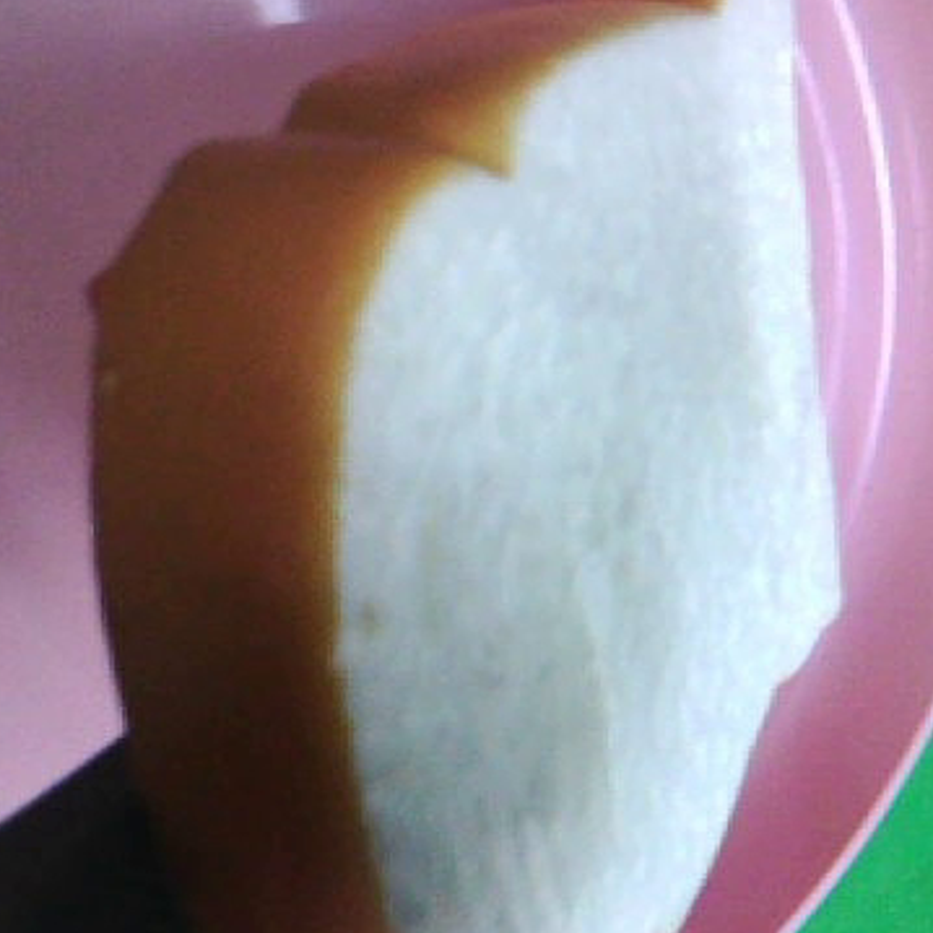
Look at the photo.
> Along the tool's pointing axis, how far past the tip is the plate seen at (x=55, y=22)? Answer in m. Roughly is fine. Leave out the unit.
0.04
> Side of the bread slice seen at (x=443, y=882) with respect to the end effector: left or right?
left
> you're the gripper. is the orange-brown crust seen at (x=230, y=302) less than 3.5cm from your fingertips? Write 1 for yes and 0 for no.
0
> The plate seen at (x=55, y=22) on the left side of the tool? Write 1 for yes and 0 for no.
1
